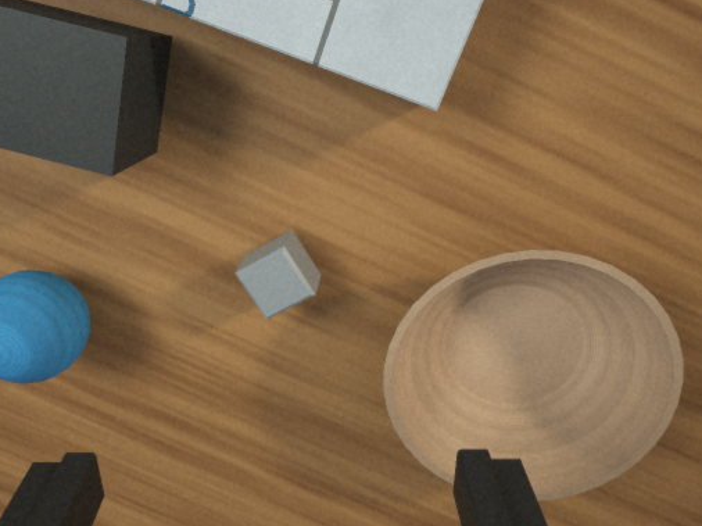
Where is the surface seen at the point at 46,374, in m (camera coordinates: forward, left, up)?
(0.216, 0.112, -0.041)

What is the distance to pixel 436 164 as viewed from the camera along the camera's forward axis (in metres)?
0.214

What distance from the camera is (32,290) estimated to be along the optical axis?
21.0 centimetres

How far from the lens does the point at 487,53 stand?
20.0cm

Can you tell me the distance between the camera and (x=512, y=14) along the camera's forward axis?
0.195 metres

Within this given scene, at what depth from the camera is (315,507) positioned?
275 millimetres

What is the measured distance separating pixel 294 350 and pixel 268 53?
116 mm

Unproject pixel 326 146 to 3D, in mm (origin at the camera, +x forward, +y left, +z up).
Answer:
(214, 9, 42)

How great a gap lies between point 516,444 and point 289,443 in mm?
95

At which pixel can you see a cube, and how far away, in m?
[279, 275], 0.211 m

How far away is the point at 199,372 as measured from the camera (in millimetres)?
253

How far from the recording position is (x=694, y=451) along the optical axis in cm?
25.1

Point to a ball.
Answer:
[28, 326]

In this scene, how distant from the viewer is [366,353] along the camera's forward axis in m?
0.244

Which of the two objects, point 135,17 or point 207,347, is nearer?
point 135,17

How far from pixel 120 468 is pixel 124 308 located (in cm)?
8.2

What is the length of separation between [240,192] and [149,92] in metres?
0.049

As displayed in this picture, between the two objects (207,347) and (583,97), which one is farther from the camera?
(207,347)

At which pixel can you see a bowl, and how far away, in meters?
[536,369], 0.238 meters

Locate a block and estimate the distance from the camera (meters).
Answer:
(38, 78), 0.172 meters
